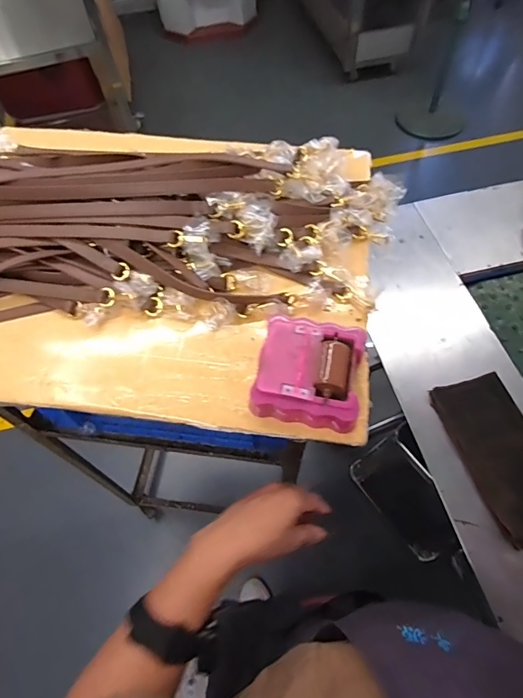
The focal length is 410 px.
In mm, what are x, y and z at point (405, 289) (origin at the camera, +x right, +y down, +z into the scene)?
(272, -111, 769)

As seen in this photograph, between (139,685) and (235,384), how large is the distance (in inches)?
10.56

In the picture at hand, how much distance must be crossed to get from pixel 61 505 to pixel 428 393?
1.559 m

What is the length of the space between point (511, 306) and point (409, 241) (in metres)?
0.227

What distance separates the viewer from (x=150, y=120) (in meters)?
2.431

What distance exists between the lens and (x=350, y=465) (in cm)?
140.6

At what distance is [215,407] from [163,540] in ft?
4.930

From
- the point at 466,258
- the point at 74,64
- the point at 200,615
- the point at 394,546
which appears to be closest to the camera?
the point at 200,615

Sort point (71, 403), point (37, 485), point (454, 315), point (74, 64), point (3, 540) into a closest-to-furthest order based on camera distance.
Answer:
point (71, 403) → point (454, 315) → point (3, 540) → point (37, 485) → point (74, 64)

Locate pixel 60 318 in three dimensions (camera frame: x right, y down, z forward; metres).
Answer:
(-0.240, -0.037, 0.488)

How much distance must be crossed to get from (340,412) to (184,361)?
0.179 meters

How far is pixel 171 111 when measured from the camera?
2.489 meters

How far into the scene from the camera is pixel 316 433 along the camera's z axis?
41.6 centimetres

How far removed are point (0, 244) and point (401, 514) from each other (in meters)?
1.315

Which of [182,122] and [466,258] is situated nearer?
[466,258]

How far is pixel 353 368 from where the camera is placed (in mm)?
422

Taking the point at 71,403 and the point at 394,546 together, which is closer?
the point at 71,403

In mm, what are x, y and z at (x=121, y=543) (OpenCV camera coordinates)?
(-573, 796, 1671)

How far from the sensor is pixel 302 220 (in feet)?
1.707

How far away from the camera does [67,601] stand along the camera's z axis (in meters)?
1.505

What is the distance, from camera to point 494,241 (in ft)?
2.708

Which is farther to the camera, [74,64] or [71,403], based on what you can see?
[74,64]

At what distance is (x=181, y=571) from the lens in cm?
37.5
